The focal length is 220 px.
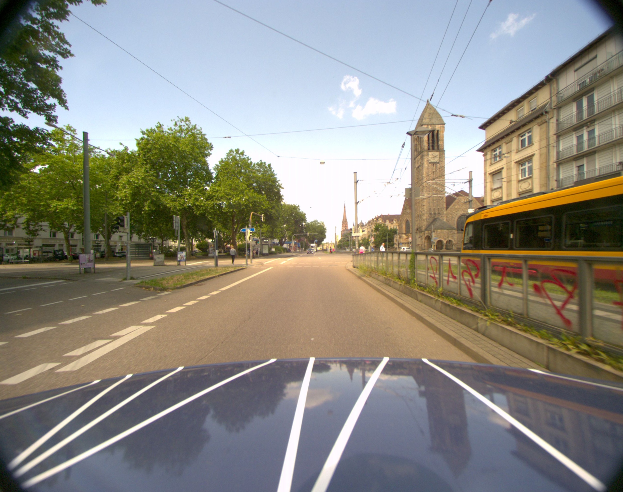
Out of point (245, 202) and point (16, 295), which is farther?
point (245, 202)

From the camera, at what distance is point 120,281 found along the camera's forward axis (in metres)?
11.3

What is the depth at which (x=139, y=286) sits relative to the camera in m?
9.66

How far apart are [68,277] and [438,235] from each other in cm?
7353

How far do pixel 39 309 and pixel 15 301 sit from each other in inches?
101

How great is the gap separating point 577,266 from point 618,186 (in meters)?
2.49

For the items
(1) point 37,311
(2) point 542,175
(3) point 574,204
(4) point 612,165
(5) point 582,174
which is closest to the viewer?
(1) point 37,311

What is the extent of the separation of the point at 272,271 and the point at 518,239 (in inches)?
515

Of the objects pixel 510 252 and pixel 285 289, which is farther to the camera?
pixel 510 252

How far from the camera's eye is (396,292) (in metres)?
6.69

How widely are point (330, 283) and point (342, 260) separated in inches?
587

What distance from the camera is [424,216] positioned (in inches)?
2785

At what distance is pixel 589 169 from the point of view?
19260mm

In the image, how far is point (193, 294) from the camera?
813 cm

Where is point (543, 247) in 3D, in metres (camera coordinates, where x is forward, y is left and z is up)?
(9.61, -10.14, 0.05)

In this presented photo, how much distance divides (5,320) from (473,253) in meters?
17.8

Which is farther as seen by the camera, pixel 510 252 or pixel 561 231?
pixel 510 252

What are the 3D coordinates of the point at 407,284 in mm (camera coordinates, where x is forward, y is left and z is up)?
(6210, -2695, -1024)

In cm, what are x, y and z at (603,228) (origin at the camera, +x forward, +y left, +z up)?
(706, -939, 63)

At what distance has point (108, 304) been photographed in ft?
23.0

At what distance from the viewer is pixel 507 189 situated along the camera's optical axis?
89.8 feet

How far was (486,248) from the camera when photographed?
10.8 m

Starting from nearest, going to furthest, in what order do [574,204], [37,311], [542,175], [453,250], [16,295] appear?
[37,311] < [574,204] < [16,295] < [542,175] < [453,250]
